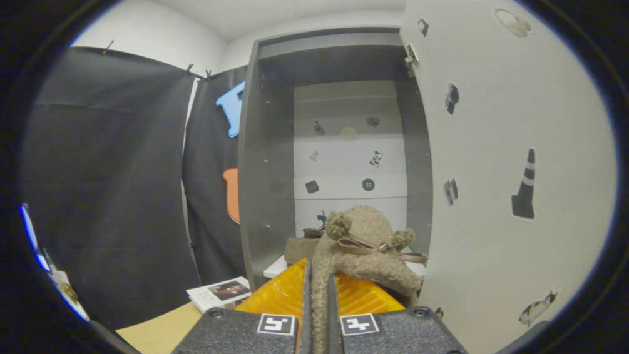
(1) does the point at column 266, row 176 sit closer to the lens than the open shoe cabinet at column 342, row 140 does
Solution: Yes.
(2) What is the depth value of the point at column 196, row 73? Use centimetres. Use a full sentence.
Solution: Looking through the camera, the point at column 196, row 73 is about 99.5 cm away.
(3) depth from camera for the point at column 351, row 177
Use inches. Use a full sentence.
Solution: From the viewpoint of this photo, the point at column 351, row 177 is 22.6 in away.
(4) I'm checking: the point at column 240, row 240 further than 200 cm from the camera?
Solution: No.
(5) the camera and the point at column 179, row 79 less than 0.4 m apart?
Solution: No.
